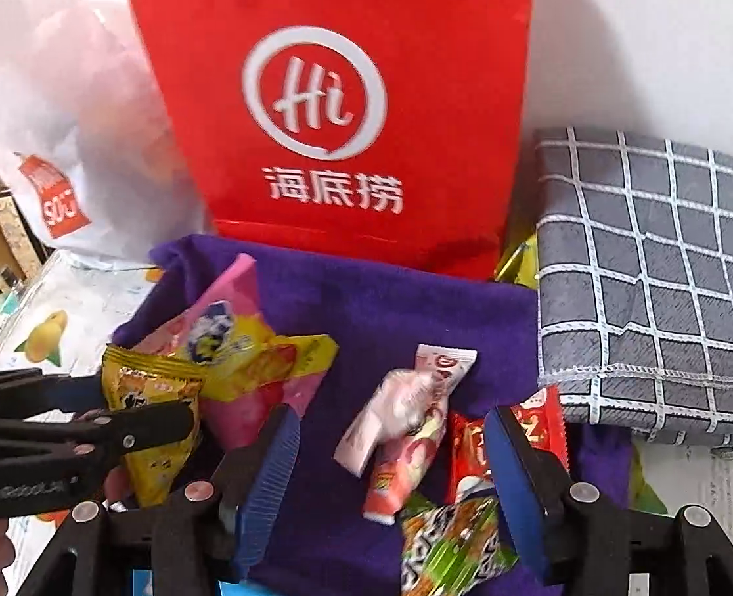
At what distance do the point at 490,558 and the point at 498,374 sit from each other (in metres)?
0.12

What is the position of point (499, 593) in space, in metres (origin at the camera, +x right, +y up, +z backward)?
(0.067, -0.155, -0.163)

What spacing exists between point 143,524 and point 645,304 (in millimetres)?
264

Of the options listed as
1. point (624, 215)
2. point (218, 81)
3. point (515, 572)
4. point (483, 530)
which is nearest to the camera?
point (483, 530)

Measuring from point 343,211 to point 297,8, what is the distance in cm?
13.7

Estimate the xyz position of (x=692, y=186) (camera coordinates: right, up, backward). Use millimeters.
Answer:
(254, 91, -234)

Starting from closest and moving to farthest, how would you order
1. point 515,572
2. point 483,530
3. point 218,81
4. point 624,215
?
point 483,530, point 515,572, point 218,81, point 624,215

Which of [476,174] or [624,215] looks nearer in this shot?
[476,174]

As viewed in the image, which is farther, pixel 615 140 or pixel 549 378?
pixel 615 140

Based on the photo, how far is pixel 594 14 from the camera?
20.2 centimetres

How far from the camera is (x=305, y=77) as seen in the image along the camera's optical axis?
19.2 centimetres

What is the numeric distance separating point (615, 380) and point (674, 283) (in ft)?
0.31

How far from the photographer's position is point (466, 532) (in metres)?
0.14

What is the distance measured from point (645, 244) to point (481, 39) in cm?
17.9

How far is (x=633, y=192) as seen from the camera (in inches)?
9.80

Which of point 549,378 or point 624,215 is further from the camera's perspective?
point 624,215

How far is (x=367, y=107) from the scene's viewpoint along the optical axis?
7.83 inches

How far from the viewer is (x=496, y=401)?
236 mm

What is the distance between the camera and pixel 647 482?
188 millimetres

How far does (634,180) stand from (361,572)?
0.32 meters

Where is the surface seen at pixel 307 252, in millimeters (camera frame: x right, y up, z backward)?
(-43, 33, -292)

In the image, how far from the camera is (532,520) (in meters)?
0.07

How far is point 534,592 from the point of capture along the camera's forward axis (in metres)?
0.15
